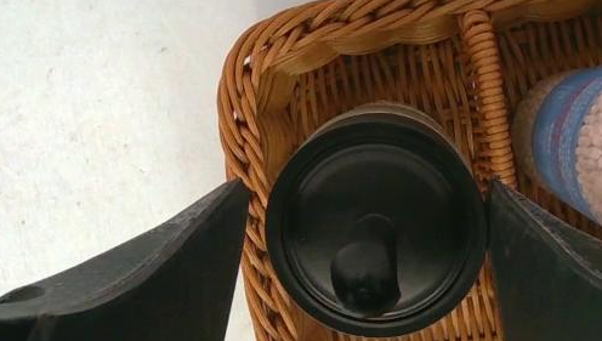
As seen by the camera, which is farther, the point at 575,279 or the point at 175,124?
the point at 175,124

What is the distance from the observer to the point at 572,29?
227mm

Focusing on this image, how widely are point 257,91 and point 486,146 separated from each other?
0.302 ft

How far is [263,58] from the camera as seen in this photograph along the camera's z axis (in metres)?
0.203

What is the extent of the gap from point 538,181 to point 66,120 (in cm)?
23.9

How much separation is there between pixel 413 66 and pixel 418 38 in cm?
1.7

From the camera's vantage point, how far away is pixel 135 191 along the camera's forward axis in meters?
0.289

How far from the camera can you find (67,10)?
28.4 cm

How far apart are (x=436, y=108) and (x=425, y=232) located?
0.121 m

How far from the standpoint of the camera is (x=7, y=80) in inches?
11.63

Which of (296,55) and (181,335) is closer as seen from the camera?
(181,335)

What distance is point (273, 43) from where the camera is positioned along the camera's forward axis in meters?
0.203

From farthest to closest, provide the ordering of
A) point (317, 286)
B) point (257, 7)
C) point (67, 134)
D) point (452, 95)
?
1. point (67, 134)
2. point (257, 7)
3. point (452, 95)
4. point (317, 286)

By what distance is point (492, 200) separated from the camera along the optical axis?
138 millimetres

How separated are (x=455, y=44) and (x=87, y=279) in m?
0.195

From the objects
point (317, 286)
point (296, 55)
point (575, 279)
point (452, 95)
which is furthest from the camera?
point (452, 95)

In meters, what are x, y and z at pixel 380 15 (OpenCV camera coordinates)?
(0.030, -0.059, 0.193)

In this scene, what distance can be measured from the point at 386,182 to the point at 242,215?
0.041 meters

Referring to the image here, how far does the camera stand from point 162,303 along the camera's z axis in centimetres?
9.3

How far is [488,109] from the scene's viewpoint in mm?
187

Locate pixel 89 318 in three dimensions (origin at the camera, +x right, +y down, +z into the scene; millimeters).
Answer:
(-26, 18, 70)

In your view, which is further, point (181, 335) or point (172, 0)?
point (172, 0)

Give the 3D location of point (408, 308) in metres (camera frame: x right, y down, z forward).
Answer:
(0.029, 0.037, 0.141)
